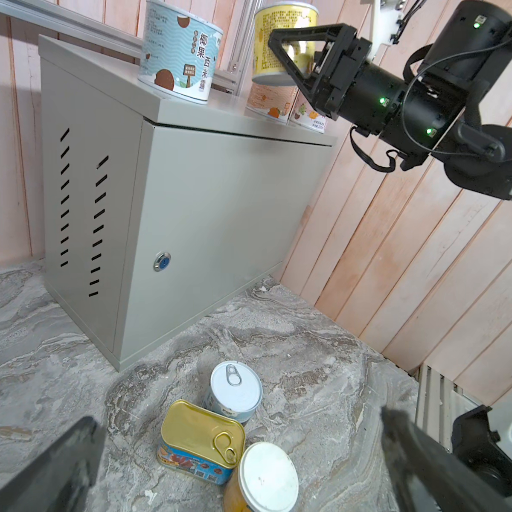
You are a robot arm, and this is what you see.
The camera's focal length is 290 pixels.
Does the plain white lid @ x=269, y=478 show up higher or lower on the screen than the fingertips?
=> lower
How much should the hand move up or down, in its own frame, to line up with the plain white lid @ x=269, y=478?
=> down 23.9 centimetres
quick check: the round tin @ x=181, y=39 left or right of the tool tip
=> left
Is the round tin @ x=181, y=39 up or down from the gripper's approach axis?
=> up
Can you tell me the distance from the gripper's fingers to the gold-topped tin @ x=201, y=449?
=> 28.4 centimetres
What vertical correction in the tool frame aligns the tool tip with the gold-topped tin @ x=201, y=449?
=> down 24.0 centimetres
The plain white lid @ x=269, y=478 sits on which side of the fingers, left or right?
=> right
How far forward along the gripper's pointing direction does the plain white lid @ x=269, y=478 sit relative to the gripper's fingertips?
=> 11.5 centimetres
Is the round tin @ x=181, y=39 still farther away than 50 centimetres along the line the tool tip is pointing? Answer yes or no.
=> no
